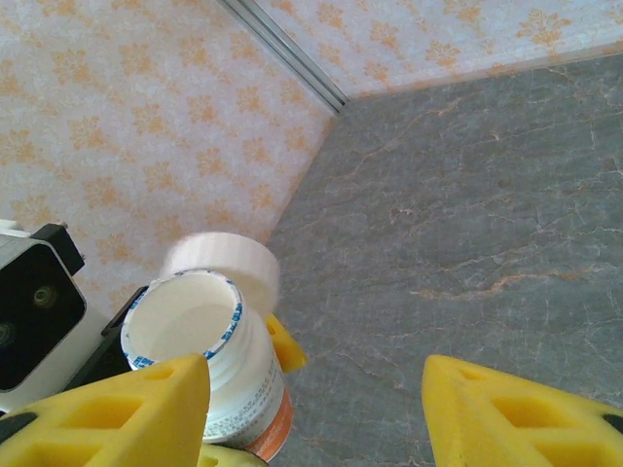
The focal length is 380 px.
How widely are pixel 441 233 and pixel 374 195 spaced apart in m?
0.15

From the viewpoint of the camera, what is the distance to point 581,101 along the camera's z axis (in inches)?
15.68

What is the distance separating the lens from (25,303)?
133 millimetres

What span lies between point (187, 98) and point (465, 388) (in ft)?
2.27

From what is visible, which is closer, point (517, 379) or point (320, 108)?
point (517, 379)

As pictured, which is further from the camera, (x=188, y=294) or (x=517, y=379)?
(x=188, y=294)

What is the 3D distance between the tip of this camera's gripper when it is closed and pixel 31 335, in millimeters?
110

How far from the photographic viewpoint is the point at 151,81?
24.61 inches

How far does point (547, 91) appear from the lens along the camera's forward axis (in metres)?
0.43

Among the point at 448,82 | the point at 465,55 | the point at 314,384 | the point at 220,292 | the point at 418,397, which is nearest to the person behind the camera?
the point at 220,292

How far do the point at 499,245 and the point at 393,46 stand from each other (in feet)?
1.22

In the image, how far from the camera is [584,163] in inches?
14.32

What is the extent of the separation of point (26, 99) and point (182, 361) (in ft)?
2.09

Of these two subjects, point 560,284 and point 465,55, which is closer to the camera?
point 560,284

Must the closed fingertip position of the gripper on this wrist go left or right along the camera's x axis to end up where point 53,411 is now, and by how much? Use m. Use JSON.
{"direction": "left", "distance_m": 0.045}

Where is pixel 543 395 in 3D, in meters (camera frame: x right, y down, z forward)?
(0.042, 0.031, 0.070)

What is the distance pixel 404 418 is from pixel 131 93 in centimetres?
61.0

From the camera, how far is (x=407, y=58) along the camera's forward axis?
0.60 m

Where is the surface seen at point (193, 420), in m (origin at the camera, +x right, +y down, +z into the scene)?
(-0.027, 0.041, 0.082)

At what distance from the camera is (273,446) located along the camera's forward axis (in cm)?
13.9

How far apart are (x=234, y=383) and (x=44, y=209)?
23.95 inches

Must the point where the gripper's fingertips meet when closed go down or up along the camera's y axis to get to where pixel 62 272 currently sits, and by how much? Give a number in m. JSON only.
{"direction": "up", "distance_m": 0.019}

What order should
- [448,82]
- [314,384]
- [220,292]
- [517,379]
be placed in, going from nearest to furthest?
[517,379], [220,292], [314,384], [448,82]

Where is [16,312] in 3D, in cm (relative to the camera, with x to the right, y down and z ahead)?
(-10.3, 2.8, 13.0)

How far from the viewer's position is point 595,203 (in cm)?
33.9

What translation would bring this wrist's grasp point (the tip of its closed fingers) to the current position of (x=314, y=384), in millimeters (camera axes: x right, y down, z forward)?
(-1, 156, 377)

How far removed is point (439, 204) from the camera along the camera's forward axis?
18.42 inches
